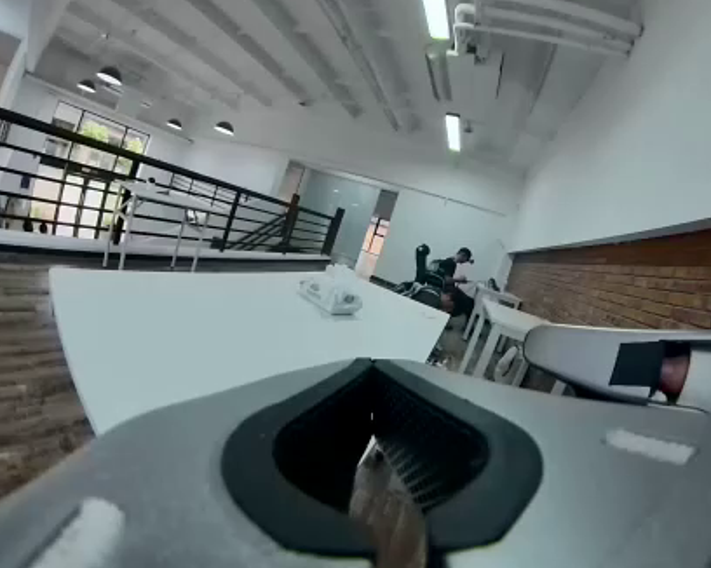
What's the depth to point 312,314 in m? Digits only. 0.64
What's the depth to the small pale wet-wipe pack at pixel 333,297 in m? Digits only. 0.66
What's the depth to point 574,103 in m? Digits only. 2.00
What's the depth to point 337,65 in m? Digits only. 3.20
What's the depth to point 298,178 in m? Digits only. 4.90
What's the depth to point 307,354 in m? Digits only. 0.46
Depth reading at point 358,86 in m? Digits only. 3.68
